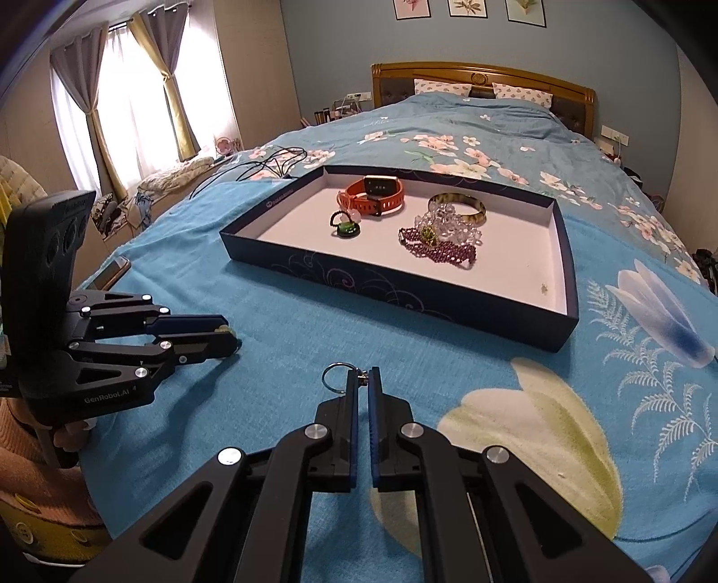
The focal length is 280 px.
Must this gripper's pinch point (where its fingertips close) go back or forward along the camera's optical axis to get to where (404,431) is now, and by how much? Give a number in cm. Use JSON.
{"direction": "back", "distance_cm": 5.1}

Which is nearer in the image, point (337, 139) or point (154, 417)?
point (154, 417)

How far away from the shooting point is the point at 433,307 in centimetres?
16.9

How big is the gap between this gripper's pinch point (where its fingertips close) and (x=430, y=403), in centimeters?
3.8

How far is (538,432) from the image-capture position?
0.365ft

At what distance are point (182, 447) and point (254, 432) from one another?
5.2 cm

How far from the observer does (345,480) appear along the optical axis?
0.065m

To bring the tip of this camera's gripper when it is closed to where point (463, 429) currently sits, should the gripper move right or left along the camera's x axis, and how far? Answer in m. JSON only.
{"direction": "right", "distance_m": 0.051}

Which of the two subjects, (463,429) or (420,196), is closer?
(463,429)

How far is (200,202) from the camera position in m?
0.417

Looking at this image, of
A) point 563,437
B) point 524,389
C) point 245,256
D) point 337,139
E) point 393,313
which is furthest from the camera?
point 337,139

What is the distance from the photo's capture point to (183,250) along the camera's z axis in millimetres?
291

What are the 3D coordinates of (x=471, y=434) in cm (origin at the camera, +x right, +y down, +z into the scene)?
(5.6, 6.2, 12.0)

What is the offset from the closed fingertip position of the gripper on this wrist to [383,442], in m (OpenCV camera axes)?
(0.006, 0.003, -0.053)

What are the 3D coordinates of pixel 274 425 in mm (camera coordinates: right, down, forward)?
(-47, 63, 136)

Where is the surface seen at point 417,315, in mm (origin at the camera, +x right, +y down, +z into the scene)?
(38, 3, 179)

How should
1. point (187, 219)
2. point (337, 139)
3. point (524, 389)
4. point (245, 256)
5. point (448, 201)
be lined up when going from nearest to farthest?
point (524, 389) < point (245, 256) < point (448, 201) < point (187, 219) < point (337, 139)

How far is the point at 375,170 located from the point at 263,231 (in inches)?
6.17

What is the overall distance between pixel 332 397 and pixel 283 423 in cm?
3.1

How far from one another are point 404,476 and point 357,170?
345 mm

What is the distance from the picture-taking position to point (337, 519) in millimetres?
99

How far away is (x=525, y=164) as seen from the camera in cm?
65.5

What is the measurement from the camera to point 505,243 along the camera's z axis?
22.3 cm

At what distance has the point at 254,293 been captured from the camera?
215 millimetres

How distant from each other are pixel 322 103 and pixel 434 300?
2.953 meters

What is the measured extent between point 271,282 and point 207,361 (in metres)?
0.085
